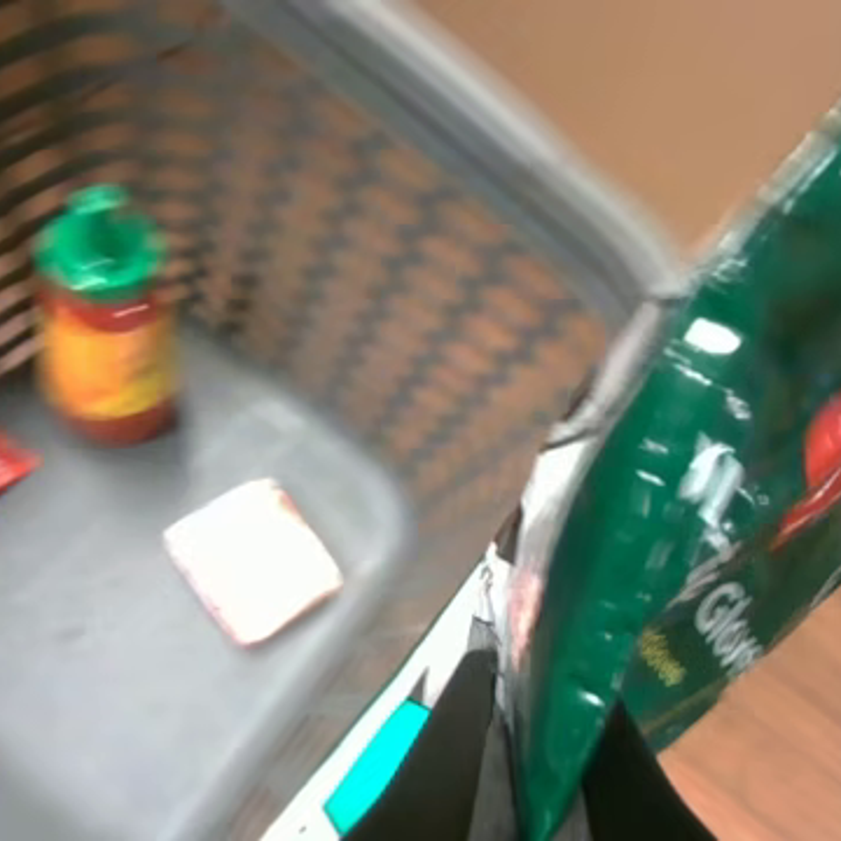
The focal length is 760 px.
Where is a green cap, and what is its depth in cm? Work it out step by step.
Location: (101, 246)
Opposite edges: (70, 289), (132, 213)
Span in pixels = √((132 − 70)² + (289 − 213)²) = 98 px
Physical span ≈ 3.8 cm
Depth = focal length × physical span ÷ span in pixels = 760 × 3.8 ÷ 98 = 29.5 cm
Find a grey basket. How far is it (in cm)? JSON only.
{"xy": [414, 272], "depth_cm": 34.4}
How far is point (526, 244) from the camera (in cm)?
30.1
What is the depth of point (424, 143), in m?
0.292
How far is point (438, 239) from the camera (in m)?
0.323
